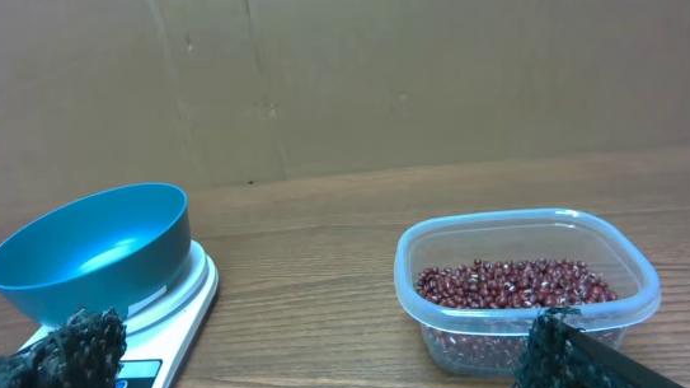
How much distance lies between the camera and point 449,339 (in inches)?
10.46

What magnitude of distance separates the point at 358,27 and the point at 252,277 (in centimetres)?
34.4

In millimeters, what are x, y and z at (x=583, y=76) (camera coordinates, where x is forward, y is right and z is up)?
(540, 309, 152)

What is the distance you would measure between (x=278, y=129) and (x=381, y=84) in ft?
0.543

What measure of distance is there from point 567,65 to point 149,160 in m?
0.629

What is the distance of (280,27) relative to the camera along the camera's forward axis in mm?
545

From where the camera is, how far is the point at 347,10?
52.8cm

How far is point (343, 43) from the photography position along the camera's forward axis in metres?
0.548

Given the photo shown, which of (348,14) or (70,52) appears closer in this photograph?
(348,14)

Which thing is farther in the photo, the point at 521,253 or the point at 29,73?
the point at 29,73

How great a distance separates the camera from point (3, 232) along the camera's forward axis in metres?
0.629

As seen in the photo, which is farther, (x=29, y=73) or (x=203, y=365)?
(x=29, y=73)

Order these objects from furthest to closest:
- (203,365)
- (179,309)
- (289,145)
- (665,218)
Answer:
(289,145)
(665,218)
(179,309)
(203,365)

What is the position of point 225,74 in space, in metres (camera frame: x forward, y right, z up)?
(0.583, -0.172, 0.172)

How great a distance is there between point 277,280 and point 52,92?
500mm

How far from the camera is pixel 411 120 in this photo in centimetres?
58.9

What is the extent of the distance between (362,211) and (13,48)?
0.579m

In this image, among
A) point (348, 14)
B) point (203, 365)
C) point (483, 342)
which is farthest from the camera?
point (348, 14)

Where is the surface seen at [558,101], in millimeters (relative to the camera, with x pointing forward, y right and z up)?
(557, 285, 124)

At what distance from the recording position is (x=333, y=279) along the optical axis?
16.30 inches

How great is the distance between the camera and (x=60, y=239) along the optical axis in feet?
1.313

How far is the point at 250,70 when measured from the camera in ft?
1.891

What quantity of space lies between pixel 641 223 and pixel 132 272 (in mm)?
476
